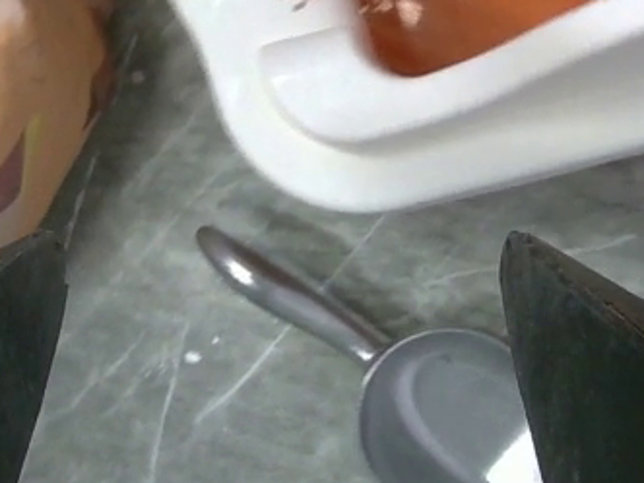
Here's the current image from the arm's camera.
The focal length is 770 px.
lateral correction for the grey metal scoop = Right: 6.6 centimeters
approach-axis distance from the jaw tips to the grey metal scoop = 4.9 centimeters
